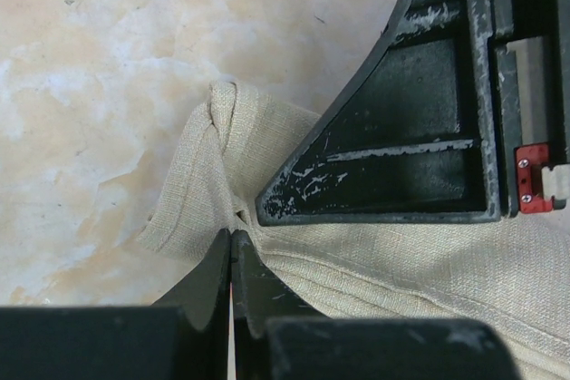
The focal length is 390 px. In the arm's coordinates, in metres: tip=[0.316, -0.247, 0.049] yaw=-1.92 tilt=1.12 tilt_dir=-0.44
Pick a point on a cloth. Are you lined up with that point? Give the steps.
Cloth: pixel (505, 273)
Where the gripper would land if lowered vertically: (220, 248)
Error right in the image ≈ 0.120 m
Error up in the image ≈ -0.012 m
Image right, in the arm's axes = (cos(yaw), sin(yaw)) = (cos(-1.92), sin(-1.92)) = (-0.342, -0.940)
Image up, in the arm's axes = (-sin(yaw), cos(yaw)) = (0.940, -0.342)
Move = error right × image right + error up × image up = 0.120 × (-0.342, -0.940) + (-0.012) × (0.940, -0.342) = (-0.052, -0.109) m
New position = tip + move = (0.316, -0.247) + (-0.052, -0.109) = (0.264, -0.356) m
Length of the move = √((-0.052)² + (-0.109)²) = 0.121 m
Lined up (within 0.02 m)? 0.121 ≥ 0.02, so no
